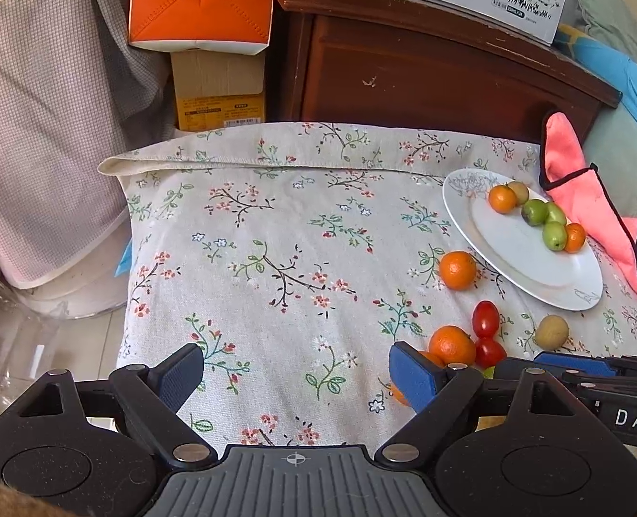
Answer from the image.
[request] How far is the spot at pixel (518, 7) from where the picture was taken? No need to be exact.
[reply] 31 centimetres
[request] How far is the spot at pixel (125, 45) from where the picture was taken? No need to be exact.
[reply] 31 centimetres
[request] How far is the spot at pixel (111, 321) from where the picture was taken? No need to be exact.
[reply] 52 centimetres
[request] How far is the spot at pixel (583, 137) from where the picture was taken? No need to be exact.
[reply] 42 centimetres
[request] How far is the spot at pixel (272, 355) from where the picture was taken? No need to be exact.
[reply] 21 centimetres
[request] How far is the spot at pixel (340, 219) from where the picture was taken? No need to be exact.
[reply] 30 centimetres
